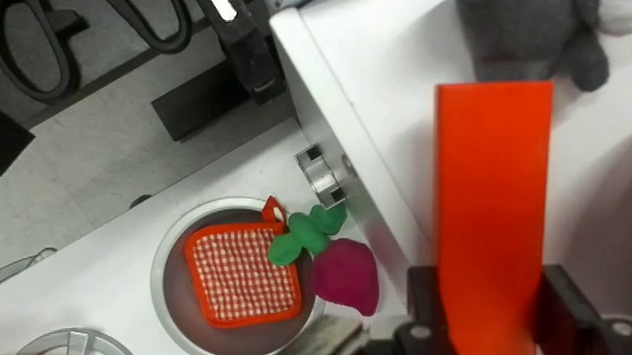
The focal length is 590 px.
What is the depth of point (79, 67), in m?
0.286
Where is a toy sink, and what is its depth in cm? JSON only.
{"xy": [241, 349], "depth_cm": 57.8}
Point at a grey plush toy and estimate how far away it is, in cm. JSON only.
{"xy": [524, 6], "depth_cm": 14.6}
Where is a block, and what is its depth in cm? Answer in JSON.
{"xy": [492, 189], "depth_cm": 15.3}
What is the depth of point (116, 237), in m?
0.543
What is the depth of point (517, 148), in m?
0.150
